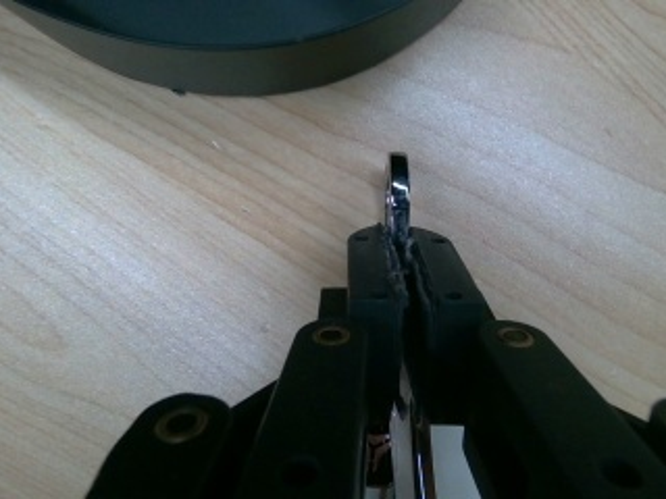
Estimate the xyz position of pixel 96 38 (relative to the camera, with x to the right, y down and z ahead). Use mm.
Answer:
(-43, -39, 84)

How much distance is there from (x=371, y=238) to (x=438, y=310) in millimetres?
25

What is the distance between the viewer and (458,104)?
0.114 metres

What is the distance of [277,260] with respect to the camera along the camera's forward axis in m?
0.114

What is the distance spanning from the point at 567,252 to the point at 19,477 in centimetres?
14.8

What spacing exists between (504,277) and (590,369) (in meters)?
0.035

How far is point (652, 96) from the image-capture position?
11.5 cm

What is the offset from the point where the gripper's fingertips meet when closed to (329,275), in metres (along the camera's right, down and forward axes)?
(-0.016, 0.000, 0.002)

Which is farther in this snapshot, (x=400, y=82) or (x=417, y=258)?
(x=400, y=82)

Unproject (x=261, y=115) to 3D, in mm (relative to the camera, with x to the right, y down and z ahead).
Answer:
(-18, -33, 112)

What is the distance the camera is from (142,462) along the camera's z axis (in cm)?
5.1

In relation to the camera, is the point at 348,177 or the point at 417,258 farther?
the point at 348,177

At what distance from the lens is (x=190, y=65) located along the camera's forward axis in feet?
0.297

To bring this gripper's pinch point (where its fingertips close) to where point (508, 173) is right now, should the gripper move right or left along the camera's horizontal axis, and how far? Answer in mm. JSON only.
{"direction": "right", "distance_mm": 31}

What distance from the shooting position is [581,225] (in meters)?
0.116

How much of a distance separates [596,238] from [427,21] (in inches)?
2.77

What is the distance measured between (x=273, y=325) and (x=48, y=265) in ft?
0.182

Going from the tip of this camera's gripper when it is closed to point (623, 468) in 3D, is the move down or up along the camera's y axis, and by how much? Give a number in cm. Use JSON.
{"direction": "down", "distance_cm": 1.7}

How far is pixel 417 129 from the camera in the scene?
0.114m

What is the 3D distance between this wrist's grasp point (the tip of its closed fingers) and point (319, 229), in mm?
22

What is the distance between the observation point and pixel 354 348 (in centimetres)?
6.7

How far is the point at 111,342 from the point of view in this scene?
0.371ft

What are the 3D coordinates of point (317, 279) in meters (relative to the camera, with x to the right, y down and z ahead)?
(-0.004, 0.008, 0.114)

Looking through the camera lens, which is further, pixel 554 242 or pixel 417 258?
pixel 554 242
